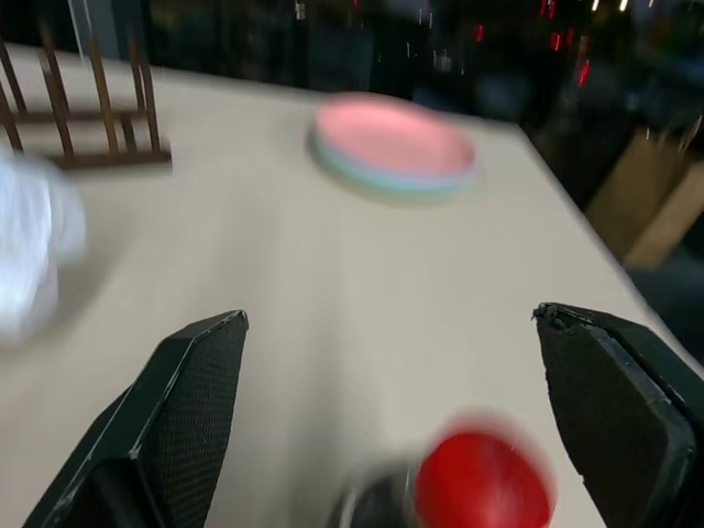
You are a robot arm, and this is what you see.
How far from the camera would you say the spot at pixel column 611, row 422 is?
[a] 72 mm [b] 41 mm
a

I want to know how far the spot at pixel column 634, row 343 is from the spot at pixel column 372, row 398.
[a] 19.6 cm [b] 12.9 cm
a

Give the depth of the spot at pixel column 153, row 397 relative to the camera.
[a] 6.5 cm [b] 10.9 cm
a

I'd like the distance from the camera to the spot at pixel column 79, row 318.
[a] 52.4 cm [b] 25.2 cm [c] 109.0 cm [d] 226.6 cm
b

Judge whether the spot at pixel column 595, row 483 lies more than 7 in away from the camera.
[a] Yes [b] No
b

